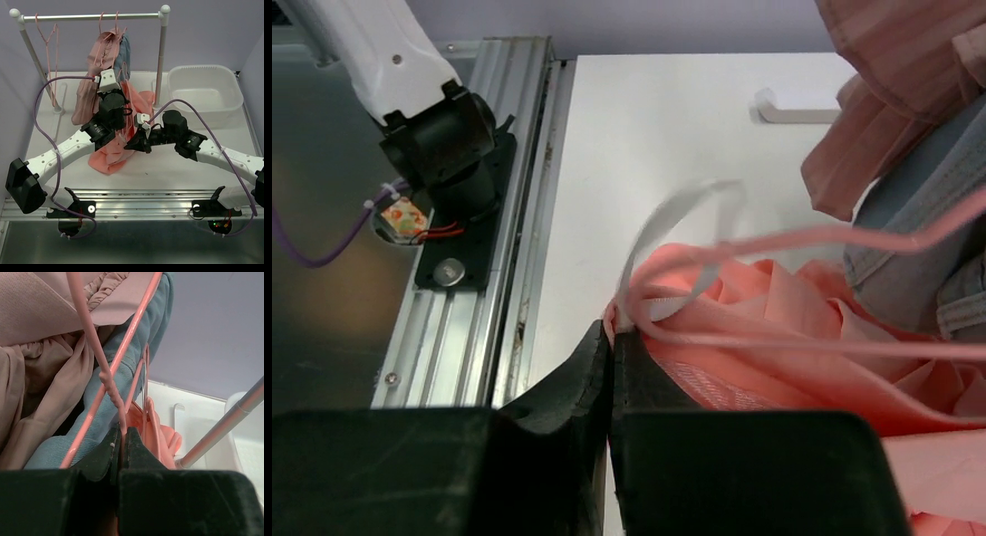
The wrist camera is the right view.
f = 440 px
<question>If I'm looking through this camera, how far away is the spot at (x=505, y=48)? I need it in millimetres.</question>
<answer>The spot at (x=505, y=48) sits about 597 millimetres away.</answer>
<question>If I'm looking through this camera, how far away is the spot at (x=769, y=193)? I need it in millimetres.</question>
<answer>The spot at (x=769, y=193) sits about 457 millimetres away.</answer>
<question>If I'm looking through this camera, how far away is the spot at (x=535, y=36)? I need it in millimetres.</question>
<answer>The spot at (x=535, y=36) sits about 606 millimetres away.</answer>
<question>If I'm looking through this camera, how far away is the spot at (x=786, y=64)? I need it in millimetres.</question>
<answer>The spot at (x=786, y=64) sits about 556 millimetres away.</answer>
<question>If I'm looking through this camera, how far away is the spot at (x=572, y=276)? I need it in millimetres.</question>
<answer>The spot at (x=572, y=276) sits about 417 millimetres away.</answer>
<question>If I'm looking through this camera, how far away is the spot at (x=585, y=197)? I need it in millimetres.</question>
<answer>The spot at (x=585, y=197) sits about 465 millimetres away.</answer>
